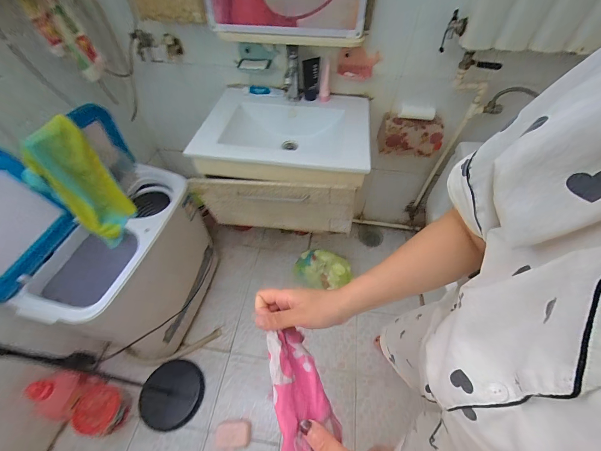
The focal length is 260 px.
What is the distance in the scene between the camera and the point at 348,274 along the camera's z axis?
4.298 feet

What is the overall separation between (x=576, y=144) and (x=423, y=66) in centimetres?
99.6

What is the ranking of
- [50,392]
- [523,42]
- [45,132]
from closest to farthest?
[45,132] < [523,42] < [50,392]

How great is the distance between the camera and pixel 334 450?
9.87 inches

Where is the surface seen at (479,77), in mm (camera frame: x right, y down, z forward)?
(611, -505, 883)

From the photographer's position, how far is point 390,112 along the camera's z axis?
3.606 feet

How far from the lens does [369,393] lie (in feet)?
3.682

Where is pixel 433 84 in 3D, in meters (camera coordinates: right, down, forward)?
(0.512, -0.542, 0.998)

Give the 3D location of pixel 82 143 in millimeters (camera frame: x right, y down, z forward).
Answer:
(-632, -238, 753)

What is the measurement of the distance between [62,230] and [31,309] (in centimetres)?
26.7

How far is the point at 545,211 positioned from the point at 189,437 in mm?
1337

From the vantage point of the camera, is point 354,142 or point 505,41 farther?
point 354,142

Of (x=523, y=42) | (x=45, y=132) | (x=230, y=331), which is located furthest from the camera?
(x=230, y=331)

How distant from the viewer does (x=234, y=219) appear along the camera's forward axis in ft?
3.591

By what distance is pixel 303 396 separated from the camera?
299mm

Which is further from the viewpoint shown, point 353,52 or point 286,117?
point 286,117

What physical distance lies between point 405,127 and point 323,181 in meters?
0.480

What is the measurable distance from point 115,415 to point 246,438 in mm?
515

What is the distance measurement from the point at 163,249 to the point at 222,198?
1.268ft

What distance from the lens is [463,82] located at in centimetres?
90.5

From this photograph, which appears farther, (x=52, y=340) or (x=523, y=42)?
(x=52, y=340)

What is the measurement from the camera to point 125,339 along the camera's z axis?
1.071 metres

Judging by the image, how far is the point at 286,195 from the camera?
34.23 inches
